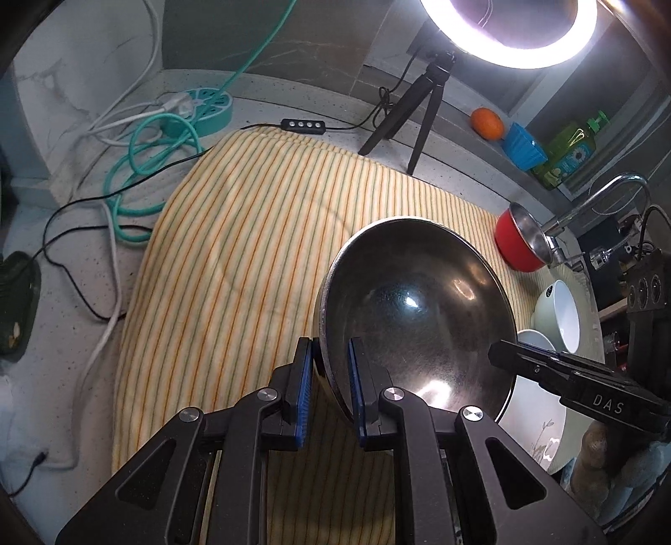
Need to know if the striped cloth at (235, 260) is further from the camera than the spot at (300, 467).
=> yes
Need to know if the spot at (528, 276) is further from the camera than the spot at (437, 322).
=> yes
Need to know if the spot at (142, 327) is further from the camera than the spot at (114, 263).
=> no
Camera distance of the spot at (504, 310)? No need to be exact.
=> around 16 centimeters
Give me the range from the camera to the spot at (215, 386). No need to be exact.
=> around 16 centimeters
